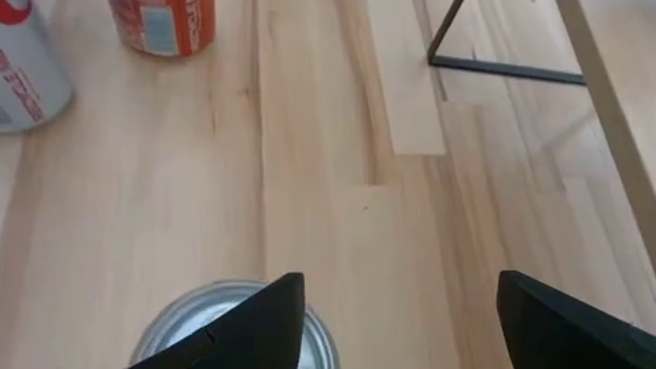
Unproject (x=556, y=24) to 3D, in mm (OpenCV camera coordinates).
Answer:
(226, -159, 431)

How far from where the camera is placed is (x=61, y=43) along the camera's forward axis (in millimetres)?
314

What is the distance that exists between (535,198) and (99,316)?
29.4cm

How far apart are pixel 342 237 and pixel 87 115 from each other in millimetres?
176

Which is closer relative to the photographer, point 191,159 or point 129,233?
point 129,233

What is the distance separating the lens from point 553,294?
0.084 meters

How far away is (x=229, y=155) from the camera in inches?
11.63

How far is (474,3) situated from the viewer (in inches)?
16.52

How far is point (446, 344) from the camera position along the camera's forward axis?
0.258 meters

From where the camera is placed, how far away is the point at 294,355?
9.2cm

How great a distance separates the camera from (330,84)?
1.112 ft

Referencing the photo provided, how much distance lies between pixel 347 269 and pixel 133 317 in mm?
120

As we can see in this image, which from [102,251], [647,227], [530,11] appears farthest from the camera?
[530,11]

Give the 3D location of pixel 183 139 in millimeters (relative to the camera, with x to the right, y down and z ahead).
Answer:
(-92, -28, 295)

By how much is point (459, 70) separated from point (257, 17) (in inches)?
6.63

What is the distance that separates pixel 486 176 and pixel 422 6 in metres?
0.175

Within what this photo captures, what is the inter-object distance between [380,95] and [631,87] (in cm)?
18.7

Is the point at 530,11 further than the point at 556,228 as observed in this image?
Yes

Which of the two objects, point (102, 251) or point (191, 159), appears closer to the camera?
point (102, 251)

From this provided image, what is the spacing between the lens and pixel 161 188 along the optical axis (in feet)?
0.908

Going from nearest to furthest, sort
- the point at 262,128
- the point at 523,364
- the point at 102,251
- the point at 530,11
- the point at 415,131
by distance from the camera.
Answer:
the point at 523,364
the point at 102,251
the point at 262,128
the point at 415,131
the point at 530,11

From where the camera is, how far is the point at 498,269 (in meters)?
0.289

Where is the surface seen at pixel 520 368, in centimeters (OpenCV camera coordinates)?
(4.1, 3.9, 8.9)
